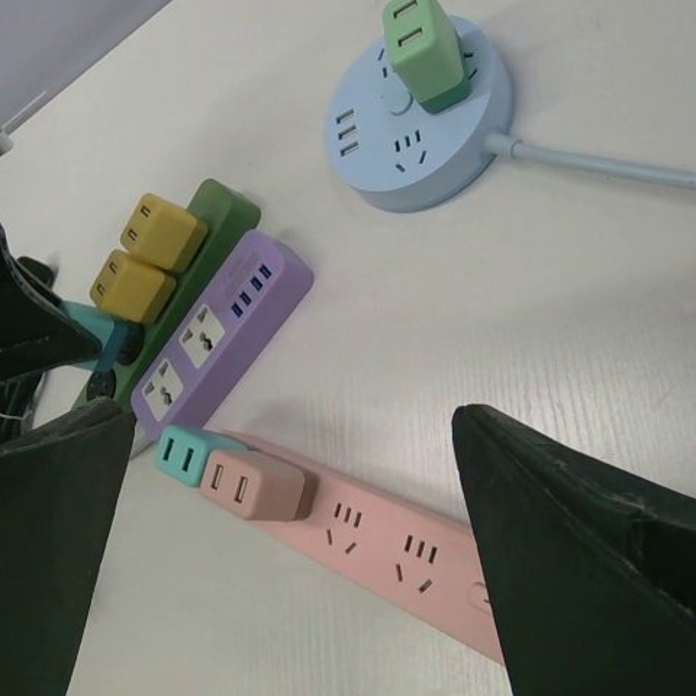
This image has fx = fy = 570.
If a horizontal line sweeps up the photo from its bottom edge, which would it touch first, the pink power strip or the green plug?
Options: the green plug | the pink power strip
the pink power strip
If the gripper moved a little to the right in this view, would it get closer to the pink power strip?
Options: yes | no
yes
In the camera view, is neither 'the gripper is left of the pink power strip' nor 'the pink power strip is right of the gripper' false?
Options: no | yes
yes
